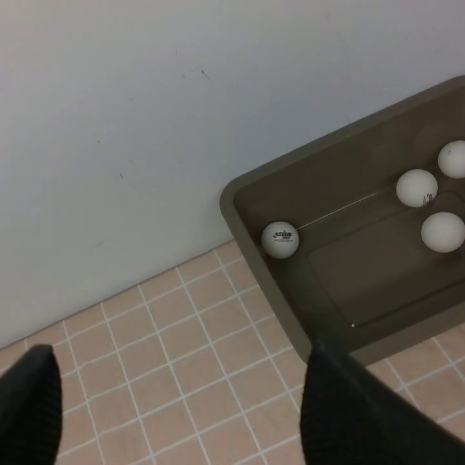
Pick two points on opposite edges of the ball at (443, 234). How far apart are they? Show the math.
Real span ≈ 4.1 cm
Edge pixels: (443, 212), (443, 252)
Apparent span = 252 − 212 = 40 px
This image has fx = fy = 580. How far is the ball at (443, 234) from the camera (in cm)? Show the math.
Depth = focal length × real span ÷ apparent span = 580 × 4.1 ÷ 40 = 59.5 cm
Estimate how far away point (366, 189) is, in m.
0.644
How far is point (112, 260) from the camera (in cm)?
63.3
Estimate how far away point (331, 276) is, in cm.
61.1
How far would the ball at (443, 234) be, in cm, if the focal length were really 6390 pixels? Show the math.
Depth = focal length × real span ÷ apparent span = 6390 × 4.1 ÷ 40 = 655.0 cm
